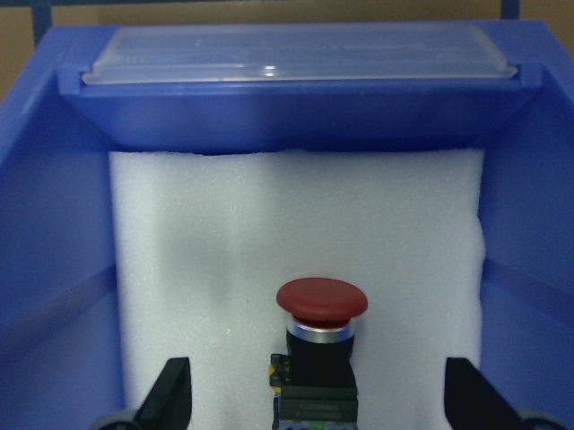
The horizontal and vertical correction to target the blue bin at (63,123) is 9.6 cm to the left and 9.2 cm up.
Only counting the approach direction, the red button is forward of the fingertip plane by 1.3 cm.
Relative to the camera, the blue bin sits at a depth of 15.3 cm.
The end effector points straight at the red button after shifting 0.0 cm to the left and 2.1 cm up.
